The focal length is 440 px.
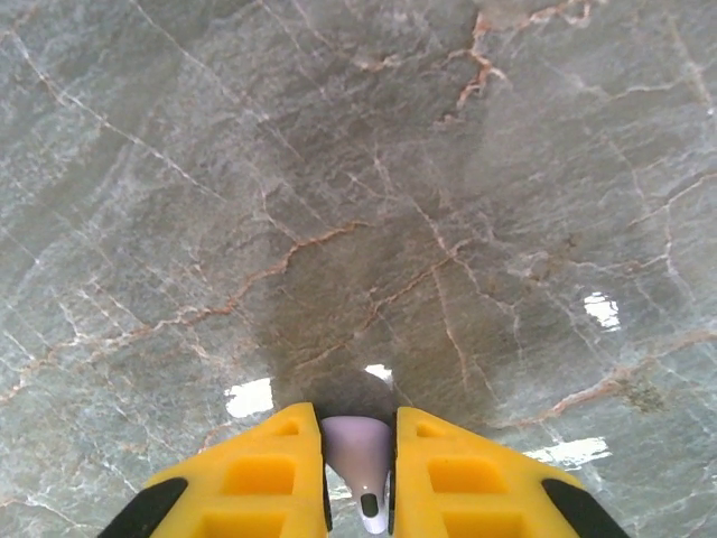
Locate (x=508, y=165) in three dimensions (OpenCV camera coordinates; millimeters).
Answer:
(24, -17, 73)

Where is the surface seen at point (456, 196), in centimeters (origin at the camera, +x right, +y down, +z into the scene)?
(1.6, -1.2, 7.5)

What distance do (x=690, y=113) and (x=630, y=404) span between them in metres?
0.056

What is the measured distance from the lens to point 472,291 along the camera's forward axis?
8.2 cm

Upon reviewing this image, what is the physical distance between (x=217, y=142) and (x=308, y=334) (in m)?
0.039

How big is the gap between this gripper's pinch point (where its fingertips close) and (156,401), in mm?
47

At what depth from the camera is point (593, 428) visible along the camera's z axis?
0.091 m

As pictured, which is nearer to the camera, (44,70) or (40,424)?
(44,70)

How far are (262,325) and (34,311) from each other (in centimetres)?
4.8

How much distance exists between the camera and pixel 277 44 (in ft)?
0.224

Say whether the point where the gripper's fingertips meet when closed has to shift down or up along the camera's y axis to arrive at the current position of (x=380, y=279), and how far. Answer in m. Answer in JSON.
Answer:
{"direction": "up", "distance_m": 0.033}

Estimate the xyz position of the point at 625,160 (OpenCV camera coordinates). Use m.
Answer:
(0.043, -0.017, 0.071)

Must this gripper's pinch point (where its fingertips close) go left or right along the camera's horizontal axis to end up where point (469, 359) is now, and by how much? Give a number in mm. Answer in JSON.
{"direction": "right", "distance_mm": 21}

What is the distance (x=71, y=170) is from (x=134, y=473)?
7.3 centimetres

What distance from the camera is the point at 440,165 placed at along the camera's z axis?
0.073 m

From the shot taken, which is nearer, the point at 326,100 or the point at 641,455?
the point at 326,100

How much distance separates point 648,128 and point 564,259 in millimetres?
25

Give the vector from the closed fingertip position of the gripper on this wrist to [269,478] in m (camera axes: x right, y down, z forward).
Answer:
(-0.016, 0.000, -0.022)

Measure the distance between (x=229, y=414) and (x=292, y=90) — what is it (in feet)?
0.226

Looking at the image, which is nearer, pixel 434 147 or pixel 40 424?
pixel 434 147

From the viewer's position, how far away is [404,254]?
8.0 cm

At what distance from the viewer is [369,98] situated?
0.070 m

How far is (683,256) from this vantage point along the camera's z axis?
7.6 cm

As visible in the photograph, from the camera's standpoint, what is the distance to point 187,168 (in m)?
0.076

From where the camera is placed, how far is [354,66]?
0.069m
